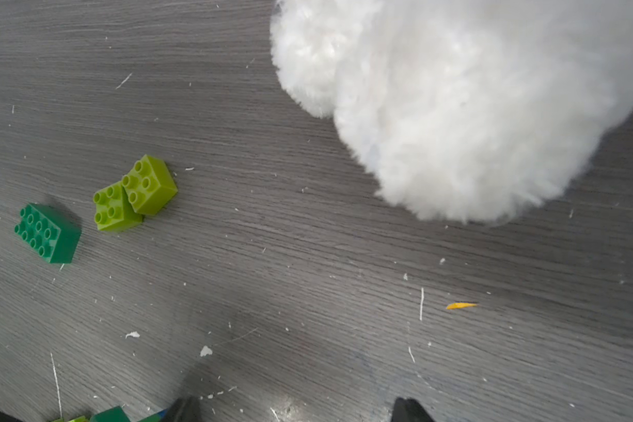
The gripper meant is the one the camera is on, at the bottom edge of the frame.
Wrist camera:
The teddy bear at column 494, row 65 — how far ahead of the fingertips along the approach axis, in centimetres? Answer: ~0.7cm
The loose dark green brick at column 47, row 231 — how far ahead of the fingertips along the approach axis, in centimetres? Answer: ~21.5cm
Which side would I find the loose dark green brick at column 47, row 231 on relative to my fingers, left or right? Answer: Left
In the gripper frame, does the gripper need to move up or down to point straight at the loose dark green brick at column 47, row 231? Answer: Down
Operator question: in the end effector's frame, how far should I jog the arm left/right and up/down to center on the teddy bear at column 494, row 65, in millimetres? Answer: Right by 35mm, then up by 83mm
